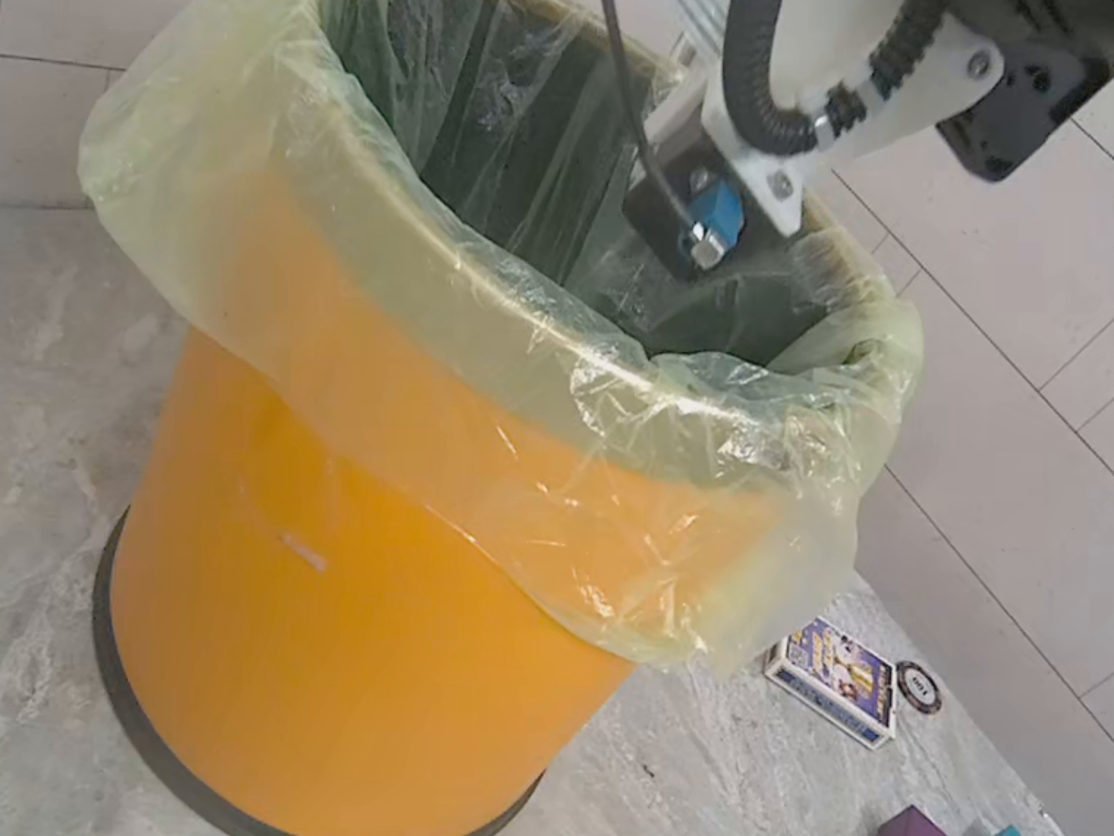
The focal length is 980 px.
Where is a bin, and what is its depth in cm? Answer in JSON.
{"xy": [507, 467], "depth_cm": 26.4}
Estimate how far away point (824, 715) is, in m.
0.619
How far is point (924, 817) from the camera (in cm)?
56.7
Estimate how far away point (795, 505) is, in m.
0.280
